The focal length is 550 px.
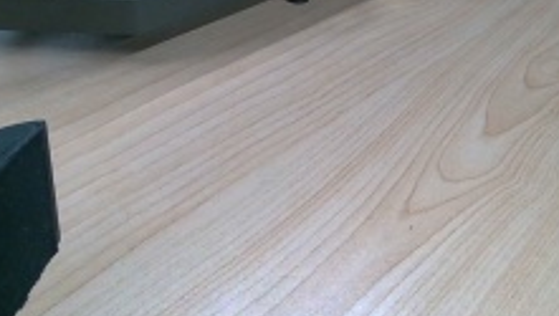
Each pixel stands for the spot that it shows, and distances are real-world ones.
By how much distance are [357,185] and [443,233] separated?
36 millimetres

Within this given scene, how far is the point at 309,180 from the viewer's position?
8.55 inches

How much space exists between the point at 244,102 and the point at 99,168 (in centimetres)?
7.4

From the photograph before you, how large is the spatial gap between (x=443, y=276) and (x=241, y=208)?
0.073 metres

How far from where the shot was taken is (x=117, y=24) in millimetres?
240

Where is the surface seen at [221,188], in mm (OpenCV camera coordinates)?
(-22, 11, 208)

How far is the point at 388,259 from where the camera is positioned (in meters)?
0.192

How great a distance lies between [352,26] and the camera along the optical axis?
322 millimetres

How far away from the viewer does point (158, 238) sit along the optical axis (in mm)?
187

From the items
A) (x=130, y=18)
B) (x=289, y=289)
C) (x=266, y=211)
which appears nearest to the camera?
(x=289, y=289)

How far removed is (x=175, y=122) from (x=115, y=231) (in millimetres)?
64

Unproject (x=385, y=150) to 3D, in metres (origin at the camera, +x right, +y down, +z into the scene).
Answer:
(0.045, -0.004, 0.237)

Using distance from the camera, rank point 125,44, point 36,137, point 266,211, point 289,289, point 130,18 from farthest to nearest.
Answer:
point 125,44 > point 130,18 > point 266,211 > point 289,289 > point 36,137

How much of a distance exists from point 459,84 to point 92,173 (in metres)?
0.186

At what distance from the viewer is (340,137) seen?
0.241 m

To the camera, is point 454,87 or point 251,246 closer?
point 251,246

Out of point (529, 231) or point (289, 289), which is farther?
point (529, 231)

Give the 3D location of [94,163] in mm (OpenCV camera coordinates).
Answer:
(-72, 2, 211)

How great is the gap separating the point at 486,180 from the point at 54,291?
16.7cm

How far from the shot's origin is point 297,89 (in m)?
0.266

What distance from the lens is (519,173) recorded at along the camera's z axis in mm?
235

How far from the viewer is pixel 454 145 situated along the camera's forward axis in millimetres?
245
